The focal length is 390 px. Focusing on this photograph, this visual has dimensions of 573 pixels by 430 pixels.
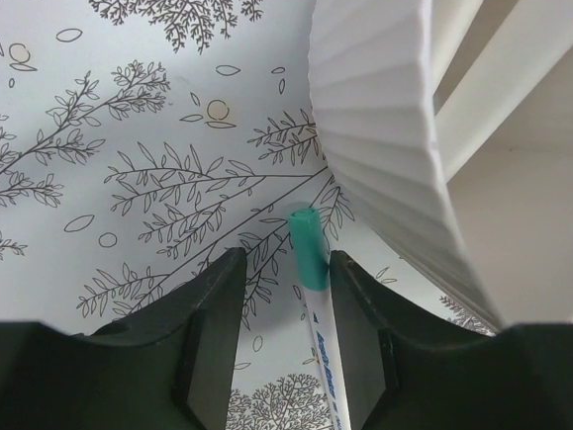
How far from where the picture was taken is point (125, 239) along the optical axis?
0.470ft

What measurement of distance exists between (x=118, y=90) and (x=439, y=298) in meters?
0.155

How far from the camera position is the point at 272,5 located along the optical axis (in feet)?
0.433

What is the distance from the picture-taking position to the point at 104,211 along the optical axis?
0.139 meters

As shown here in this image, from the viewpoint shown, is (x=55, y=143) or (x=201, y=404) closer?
(x=201, y=404)

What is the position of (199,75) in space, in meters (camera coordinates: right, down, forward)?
(-0.030, -0.048, 0.134)

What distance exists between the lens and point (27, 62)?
0.407 ft

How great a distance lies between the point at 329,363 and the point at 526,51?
135 millimetres

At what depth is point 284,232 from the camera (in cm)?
15.3

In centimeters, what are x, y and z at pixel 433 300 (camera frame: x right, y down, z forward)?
(6.6, 3.8, 17.3)

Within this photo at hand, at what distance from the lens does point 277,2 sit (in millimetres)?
132

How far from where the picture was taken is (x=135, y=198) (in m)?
0.140

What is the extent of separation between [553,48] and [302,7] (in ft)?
0.296

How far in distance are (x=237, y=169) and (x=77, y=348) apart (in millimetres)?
109

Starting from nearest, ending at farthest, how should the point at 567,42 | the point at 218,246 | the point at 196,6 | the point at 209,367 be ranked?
the point at 567,42
the point at 209,367
the point at 196,6
the point at 218,246

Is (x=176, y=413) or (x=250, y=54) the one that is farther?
(x=250, y=54)

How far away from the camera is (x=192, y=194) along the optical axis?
14.3cm

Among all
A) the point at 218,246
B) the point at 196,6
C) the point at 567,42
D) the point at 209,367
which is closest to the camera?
the point at 567,42

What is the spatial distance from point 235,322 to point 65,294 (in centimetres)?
7.0

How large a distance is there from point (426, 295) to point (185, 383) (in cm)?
13.1

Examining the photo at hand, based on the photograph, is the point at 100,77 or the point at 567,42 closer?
the point at 567,42

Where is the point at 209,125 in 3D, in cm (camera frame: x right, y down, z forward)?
(-2.7, -3.2, 13.8)

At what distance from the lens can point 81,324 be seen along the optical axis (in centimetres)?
14.8
